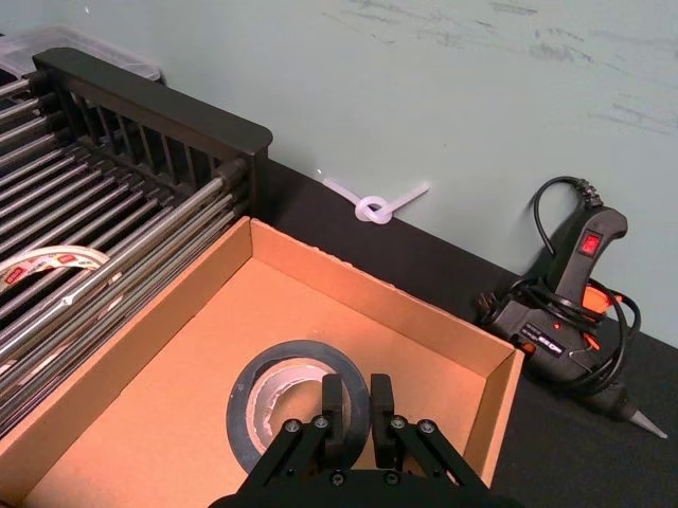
Question: How far back from the lens is the surface at (638, 284) (mm)?
Answer: Its depth is about 282 millimetres.

Question: How far back from the lens is the silver tape located at (291, 406) (mm)?
Answer: Its depth is about 245 millimetres.

Question: How far back from the lens is the brown box located at (160, 393) (mm)?
Answer: Its depth is about 243 millimetres.

